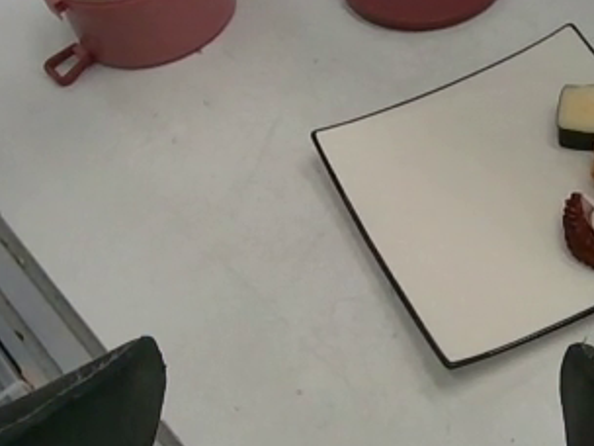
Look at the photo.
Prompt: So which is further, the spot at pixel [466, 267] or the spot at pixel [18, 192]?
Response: the spot at pixel [18, 192]

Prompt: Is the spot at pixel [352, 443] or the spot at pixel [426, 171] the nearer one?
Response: the spot at pixel [352, 443]

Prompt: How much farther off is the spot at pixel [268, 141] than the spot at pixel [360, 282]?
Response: 10.0 cm

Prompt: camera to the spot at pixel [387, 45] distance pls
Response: 62.9 cm

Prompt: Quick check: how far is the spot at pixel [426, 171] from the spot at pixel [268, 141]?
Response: 13.2 cm

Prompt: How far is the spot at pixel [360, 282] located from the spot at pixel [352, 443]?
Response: 10.9 cm

